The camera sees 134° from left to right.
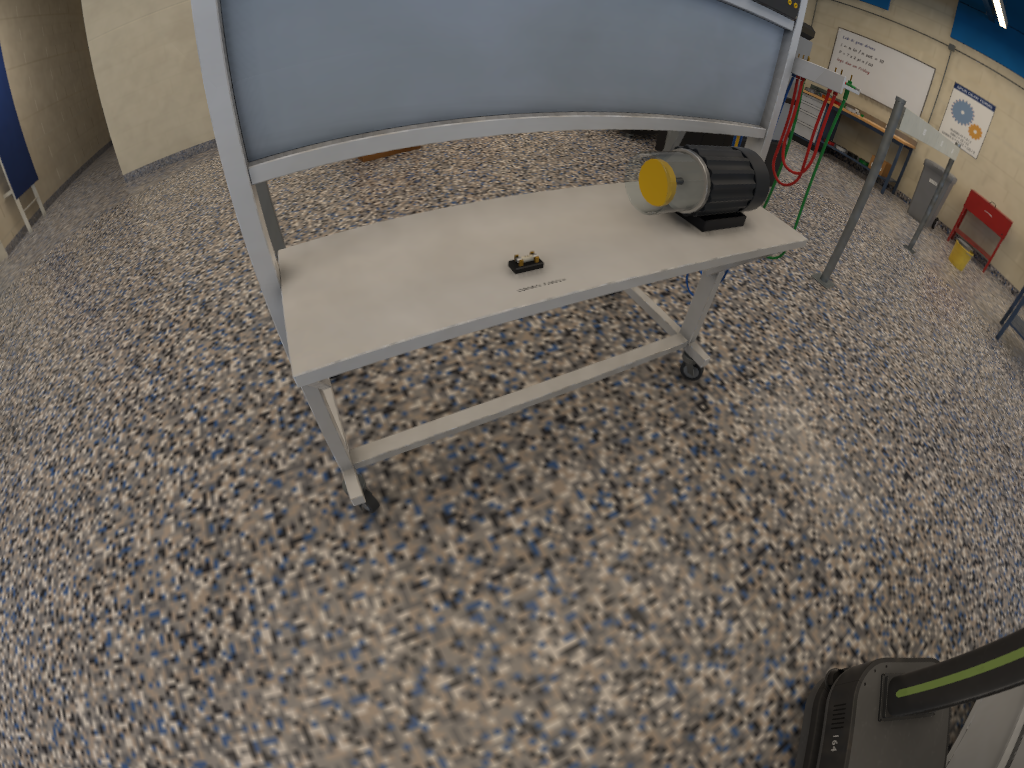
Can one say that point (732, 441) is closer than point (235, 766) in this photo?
No

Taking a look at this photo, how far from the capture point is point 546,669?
92.0 cm

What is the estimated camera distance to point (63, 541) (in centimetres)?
91.6

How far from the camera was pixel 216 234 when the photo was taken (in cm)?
223.5

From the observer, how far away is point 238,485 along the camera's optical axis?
1187 mm

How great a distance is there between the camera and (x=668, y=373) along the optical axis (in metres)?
1.607

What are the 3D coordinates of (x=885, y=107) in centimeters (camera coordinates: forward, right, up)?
(398.0, 571.0, 422.7)

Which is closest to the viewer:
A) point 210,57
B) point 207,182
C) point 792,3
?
point 210,57

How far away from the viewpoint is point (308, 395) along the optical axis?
85.9 centimetres

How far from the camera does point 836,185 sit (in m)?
3.907

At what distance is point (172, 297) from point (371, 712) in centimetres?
217.0

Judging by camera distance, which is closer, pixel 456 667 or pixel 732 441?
pixel 456 667

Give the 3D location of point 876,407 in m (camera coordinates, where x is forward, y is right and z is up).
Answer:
(1.550, 1.703, -0.110)

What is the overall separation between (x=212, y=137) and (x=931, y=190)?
28.871ft

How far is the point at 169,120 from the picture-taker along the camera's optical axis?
309.9 cm

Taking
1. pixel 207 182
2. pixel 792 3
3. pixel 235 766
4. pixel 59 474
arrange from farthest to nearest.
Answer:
pixel 207 182
pixel 59 474
pixel 235 766
pixel 792 3

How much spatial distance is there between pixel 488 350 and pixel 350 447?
0.622 m

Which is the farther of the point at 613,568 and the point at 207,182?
the point at 207,182

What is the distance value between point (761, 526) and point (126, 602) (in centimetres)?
202.3

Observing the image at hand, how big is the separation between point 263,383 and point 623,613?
1441mm

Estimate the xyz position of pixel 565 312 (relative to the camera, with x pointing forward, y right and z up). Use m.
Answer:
(1.808, 0.224, 0.299)

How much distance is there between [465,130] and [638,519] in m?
1.091

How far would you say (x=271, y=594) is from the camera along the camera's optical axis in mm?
980
